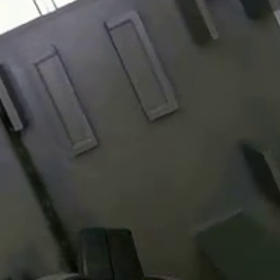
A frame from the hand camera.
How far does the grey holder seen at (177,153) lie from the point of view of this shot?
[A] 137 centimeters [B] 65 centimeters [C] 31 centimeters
C
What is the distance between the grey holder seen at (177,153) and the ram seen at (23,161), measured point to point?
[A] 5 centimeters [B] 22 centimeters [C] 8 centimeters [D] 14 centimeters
C
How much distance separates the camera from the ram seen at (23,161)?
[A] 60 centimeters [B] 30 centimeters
B
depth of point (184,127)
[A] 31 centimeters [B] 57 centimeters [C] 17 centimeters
A
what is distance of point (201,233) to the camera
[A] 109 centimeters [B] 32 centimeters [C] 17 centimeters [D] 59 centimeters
B
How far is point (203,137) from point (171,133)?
2 centimeters.
